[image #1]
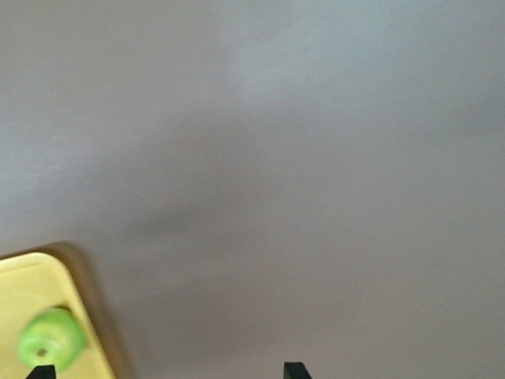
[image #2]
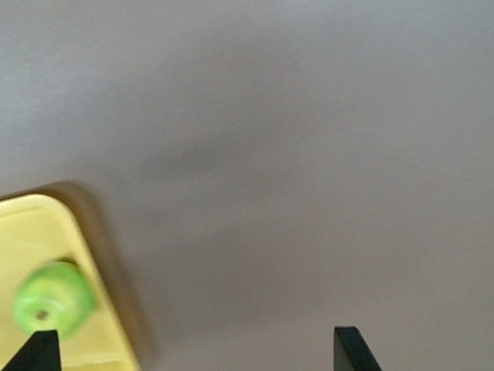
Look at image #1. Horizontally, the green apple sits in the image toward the left.
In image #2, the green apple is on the left.
